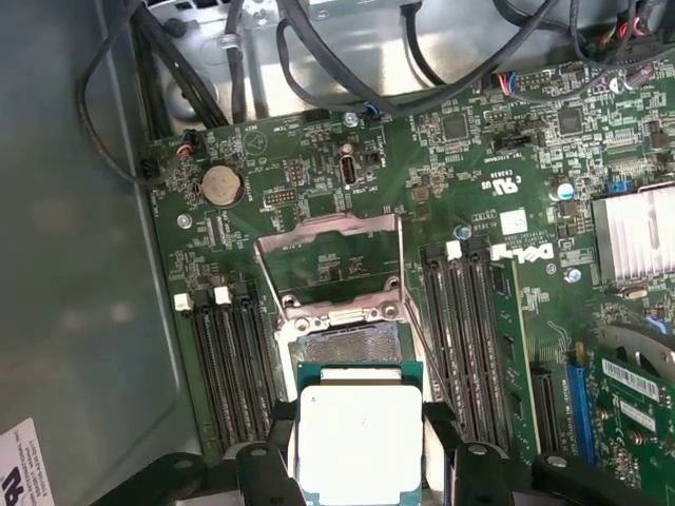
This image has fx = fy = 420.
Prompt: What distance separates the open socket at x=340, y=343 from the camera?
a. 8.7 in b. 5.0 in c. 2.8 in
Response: a

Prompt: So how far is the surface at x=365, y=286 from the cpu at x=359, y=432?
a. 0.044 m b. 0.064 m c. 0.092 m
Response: c

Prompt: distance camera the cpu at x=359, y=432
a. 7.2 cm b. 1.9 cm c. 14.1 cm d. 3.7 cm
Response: c

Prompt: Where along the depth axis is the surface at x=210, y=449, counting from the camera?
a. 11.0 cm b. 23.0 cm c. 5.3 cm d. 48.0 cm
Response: b

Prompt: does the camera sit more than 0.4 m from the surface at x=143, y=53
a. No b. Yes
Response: a

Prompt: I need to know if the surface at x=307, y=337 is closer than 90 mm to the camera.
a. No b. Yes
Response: a

